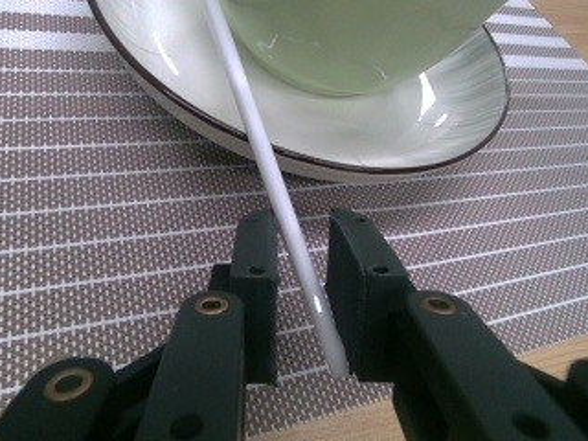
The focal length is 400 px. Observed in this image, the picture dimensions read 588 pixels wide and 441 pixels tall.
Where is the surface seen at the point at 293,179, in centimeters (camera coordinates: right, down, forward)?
(-0.1, -1.6, 15.4)

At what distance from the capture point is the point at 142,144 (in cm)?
14.1

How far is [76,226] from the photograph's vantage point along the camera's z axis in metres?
0.117

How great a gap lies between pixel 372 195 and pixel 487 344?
10.3 cm

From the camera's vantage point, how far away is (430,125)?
17.9cm

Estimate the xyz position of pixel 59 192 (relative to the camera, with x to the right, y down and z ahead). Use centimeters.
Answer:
(-7.5, -0.9, 12.1)

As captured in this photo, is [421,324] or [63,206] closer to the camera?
[421,324]

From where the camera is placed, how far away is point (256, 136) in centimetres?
9.3

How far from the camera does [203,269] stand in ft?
0.407

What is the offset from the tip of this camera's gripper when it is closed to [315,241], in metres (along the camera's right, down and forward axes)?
(0.006, 0.001, 0.026)

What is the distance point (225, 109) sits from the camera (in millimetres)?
152

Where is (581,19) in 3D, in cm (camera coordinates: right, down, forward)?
(22.2, -15.7, 32.8)

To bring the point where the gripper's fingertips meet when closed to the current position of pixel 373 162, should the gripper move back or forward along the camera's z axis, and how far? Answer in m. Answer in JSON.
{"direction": "forward", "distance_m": 0.042}

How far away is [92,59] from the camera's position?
0.153 metres

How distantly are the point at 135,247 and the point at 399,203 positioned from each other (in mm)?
104

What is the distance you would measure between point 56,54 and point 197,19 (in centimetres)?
6.1

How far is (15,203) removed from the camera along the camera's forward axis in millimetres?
115

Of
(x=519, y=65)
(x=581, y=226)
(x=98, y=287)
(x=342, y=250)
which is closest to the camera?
(x=342, y=250)

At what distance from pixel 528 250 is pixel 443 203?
0.132 feet

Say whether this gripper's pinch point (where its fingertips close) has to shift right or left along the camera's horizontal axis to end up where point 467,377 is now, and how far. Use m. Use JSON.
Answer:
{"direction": "right", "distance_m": 0.023}

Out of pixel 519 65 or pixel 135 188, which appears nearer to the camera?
pixel 135 188

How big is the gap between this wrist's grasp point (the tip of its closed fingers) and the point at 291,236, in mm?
23

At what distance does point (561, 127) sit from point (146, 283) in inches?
9.39

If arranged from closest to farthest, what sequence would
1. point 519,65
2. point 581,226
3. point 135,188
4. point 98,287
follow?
point 98,287 → point 135,188 → point 581,226 → point 519,65

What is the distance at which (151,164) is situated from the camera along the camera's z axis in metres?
0.138

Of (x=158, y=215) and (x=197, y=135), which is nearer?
(x=158, y=215)

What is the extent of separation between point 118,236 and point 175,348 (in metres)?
0.073
